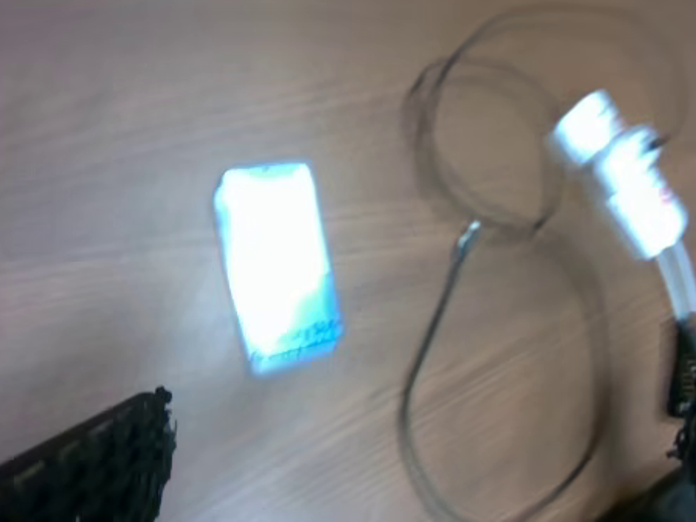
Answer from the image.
Please work out how wide the phone seen at (275,248) is. I need it in cm. No need to be exact.
Roughly 8 cm
Length of the phone seen at (275,248), in cm? No need to be exact.
Roughly 16 cm
How far is the phone seen at (275,248) from where the picture was taken, in cm? No need to be exact.
Roughly 42 cm
